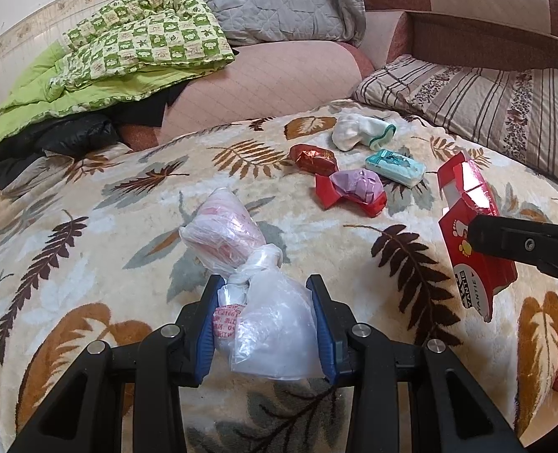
Prompt: Which has more distance from the camera: the white sock at pixel 359,131 or the tissue pack at pixel 394,167? Answer in a sentence.
Response: My answer is the white sock.

Prompt: Quick one: depth of the red wrapper at pixel 313,158? Tell me briefly.
Response: Depth: 31.7 cm.

Prompt: Need depth of the knotted plastic bag at pixel 255,292 from the camera. Answer in a sentence.
Response: It's 9.6 cm away.

Prompt: Would you say the leaf-patterned blanket at pixel 81,238 is behind the surface at 223,318, depth-wise, from the camera's view? Write 1 for yes and 0 for no.
Response: 1

Prompt: I'd like the distance from the camera to the surface at 344,339. Tell me briefly.
Response: 7.6 cm or so.

